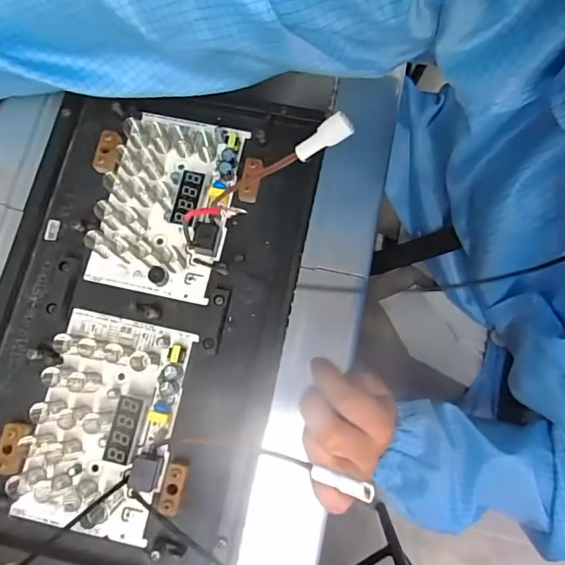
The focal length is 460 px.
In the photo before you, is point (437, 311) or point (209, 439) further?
point (437, 311)

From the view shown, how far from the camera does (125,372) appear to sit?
313 millimetres

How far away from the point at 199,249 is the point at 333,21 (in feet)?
0.573

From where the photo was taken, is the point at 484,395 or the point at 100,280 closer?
the point at 100,280

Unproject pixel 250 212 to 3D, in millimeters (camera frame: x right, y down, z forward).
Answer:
(-24, -52, 338)

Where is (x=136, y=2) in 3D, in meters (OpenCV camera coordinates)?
(-0.073, -0.141, 0.231)

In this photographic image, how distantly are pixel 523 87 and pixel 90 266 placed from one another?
0.286 meters

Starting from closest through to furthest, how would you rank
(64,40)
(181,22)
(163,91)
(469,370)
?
1. (181,22)
2. (64,40)
3. (163,91)
4. (469,370)

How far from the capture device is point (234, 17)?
8.85 inches

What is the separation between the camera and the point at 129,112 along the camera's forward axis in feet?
1.143

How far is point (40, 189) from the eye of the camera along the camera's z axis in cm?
34.0

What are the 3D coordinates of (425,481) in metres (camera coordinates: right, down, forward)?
(0.102, 0.142, 0.328)

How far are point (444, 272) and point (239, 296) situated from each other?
0.263 metres

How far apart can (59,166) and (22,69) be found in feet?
0.272

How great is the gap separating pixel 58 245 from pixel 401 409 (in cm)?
28.3

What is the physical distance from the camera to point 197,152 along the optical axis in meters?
0.344

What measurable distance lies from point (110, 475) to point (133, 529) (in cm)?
3.7

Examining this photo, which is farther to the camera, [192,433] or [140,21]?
[192,433]

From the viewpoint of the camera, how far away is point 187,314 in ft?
1.056

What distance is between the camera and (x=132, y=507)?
0.295m

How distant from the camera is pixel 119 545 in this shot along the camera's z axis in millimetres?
290

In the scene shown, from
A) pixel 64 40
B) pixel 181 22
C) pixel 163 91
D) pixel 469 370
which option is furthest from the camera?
pixel 469 370

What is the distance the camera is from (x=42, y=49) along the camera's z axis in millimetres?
279
